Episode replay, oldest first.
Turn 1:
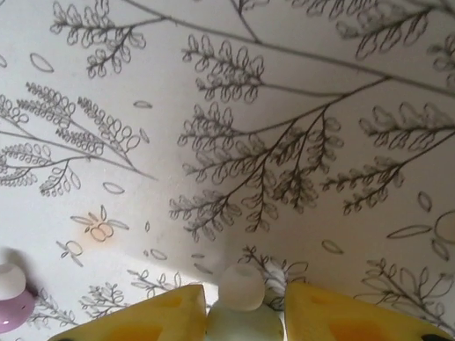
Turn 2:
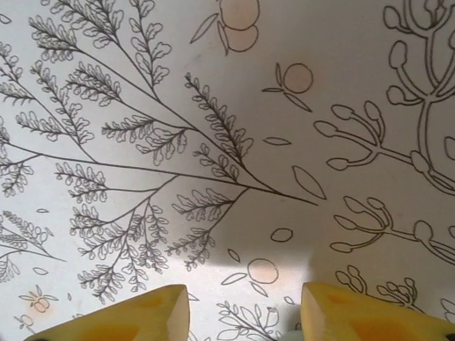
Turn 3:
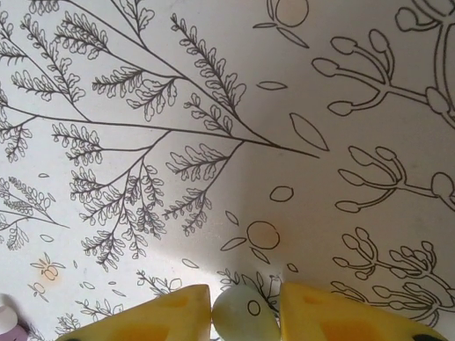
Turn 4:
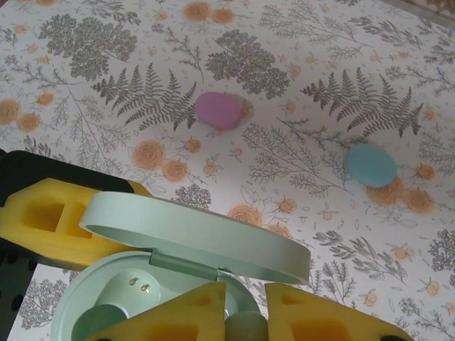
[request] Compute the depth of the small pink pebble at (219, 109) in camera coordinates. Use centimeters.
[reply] 42.8
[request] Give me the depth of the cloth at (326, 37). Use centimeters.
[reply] 48.5
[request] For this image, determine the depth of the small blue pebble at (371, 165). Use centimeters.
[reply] 38.9
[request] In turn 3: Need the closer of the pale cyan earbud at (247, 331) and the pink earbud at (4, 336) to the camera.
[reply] pale cyan earbud
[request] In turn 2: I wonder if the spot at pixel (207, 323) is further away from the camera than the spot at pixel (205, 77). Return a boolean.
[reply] True
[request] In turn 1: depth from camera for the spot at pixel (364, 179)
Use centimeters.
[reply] 7.5
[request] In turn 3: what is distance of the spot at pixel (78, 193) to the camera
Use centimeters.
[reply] 11.4
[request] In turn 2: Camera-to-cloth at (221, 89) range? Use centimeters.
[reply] 8.5
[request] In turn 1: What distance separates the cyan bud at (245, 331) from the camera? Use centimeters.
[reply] 9.1
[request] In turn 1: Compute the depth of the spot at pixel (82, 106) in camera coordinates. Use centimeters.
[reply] 9.0
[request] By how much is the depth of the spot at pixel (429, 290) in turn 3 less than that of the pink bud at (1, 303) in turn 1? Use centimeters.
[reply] 4.1
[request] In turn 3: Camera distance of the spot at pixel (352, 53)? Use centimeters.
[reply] 6.7
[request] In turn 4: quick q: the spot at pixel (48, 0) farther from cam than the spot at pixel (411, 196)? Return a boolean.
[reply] True
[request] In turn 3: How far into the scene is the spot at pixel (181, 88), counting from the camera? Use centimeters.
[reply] 8.5
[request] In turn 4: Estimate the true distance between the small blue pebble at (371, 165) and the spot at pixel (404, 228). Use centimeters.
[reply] 8.2
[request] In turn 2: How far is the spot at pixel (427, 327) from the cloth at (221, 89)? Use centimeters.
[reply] 6.7
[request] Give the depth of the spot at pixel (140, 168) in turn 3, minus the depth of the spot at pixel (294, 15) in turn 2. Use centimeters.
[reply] 2.6
